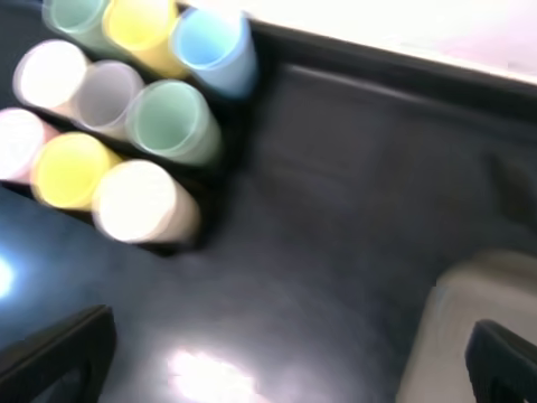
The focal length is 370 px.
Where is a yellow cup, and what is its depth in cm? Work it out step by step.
Location: (75, 160)
Opposite edges: (50, 205), (92, 136)
Apparent size = √((92 − 50)² + (205 − 136)²) = 81 px
Actual size ≈ 7.8 cm
Depth = focal length × actual size ÷ apparent size = 370 × 7.8 ÷ 81 = 35.6 cm
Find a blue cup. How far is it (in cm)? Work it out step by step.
Location: (212, 44)
Opposite edges: (173, 49), (255, 57)
Apparent size = √((255 − 173)² + (57 − 49)²) = 82 px
Actual size ≈ 8.3 cm
Depth = focal length × actual size ÷ apparent size = 370 × 8.3 ÷ 82 = 37.5 cm
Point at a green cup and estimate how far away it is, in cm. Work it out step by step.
Location: (172, 127)
Opposite edges: (133, 105), (221, 137)
Apparent size = √((221 − 133)² + (137 − 105)²) = 94 px
Actual size ≈ 9.1 cm
Depth = focal length × actual size ÷ apparent size = 370 × 9.1 ÷ 94 = 35.8 cm
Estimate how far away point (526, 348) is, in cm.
7.8
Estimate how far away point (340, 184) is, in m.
0.399
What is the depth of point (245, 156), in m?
0.422
